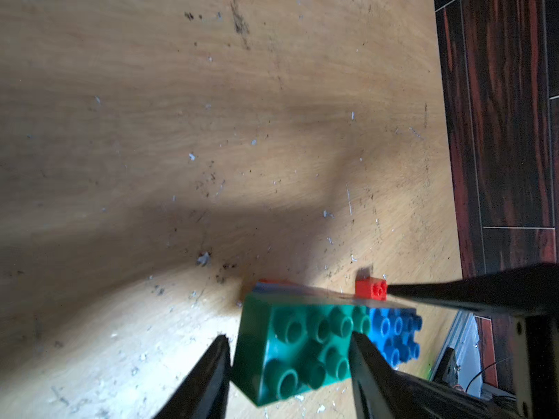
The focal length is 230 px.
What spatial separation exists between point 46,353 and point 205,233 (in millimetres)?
81

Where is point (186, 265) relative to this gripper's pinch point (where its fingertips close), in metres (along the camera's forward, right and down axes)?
(0.043, -0.056, -0.021)

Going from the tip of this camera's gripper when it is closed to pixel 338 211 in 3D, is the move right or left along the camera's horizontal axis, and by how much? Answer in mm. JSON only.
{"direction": "right", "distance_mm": 56}

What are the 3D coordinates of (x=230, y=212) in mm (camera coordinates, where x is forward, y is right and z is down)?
(157, -32, 2)

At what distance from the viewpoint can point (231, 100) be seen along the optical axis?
0.522 ft

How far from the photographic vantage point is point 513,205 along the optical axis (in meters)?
0.474

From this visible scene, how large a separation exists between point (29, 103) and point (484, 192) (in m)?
0.683

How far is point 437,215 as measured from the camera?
43.6cm

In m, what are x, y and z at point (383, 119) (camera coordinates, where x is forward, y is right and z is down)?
(0.302, 0.135, -0.109)

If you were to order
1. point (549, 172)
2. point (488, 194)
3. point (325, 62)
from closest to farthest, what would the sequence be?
1. point (325, 62)
2. point (549, 172)
3. point (488, 194)

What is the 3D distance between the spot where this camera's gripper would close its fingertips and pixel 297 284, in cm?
10.0

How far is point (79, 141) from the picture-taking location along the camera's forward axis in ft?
0.358

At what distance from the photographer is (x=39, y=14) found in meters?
0.102

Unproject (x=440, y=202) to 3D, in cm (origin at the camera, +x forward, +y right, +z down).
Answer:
(44.8, 31.4, -1.3)

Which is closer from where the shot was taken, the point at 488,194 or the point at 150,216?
the point at 150,216

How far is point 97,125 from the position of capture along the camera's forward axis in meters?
0.113

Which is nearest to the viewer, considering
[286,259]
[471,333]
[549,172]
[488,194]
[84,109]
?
[84,109]

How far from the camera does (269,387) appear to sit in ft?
0.260

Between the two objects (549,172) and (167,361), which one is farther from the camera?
(549,172)

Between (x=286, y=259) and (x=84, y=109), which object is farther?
(x=286, y=259)

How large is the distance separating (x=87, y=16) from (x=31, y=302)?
120 millimetres

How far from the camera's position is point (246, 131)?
0.544 feet

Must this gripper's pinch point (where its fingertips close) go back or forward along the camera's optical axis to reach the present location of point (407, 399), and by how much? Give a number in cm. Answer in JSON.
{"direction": "back", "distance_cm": 3.6}

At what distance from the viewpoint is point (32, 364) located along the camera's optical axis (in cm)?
9.8

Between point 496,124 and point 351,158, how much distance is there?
432 mm

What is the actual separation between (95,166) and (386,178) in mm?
295
